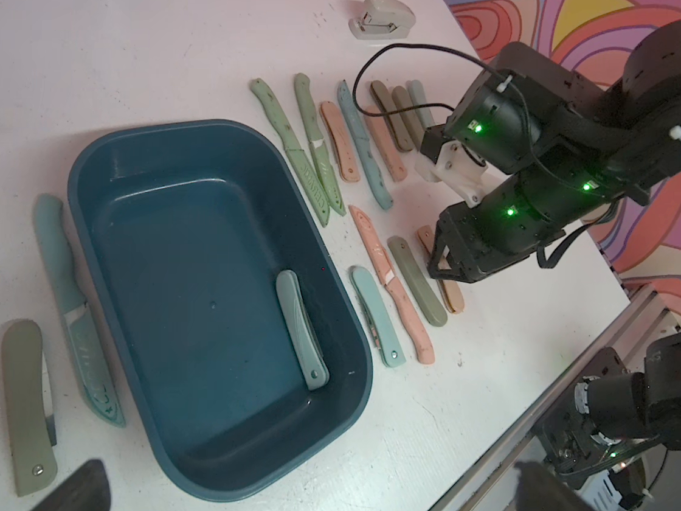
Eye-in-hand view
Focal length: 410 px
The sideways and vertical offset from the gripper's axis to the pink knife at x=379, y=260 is 7.6 centimetres to the right and 10.8 centimetres down.
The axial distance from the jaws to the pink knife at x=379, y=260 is 30.9 centimetres.
